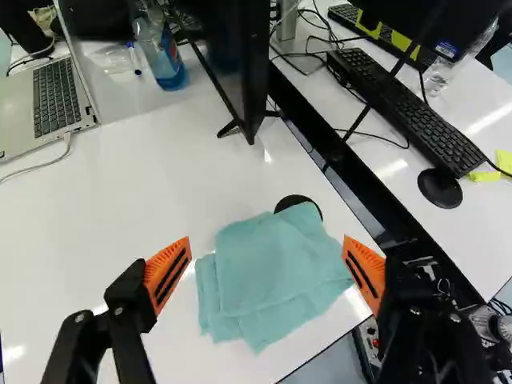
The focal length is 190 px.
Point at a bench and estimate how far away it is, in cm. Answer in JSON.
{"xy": [120, 200], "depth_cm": 35.5}
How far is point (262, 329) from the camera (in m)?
0.262
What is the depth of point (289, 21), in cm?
51.8
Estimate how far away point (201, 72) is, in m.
0.513
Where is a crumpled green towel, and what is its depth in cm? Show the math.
Location: (271, 272)
Opposite edges: (198, 316), (328, 235)
Span in the image = √((328 − 198)² + (316 − 235)²) = 153 px
Physical span ≈ 23.4 cm
Depth = focal length × physical span / span in the image = 190 × 23.4 / 153 = 29.1 cm
